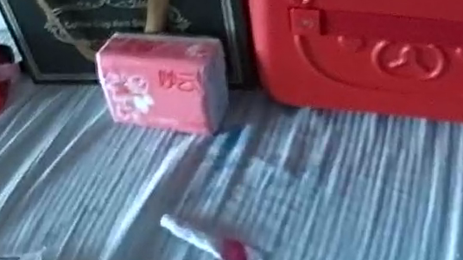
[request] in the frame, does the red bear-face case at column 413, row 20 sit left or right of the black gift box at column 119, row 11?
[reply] Right.
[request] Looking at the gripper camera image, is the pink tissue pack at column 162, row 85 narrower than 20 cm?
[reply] Yes.
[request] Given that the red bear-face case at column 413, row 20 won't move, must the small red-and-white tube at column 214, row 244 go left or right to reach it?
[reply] Right.
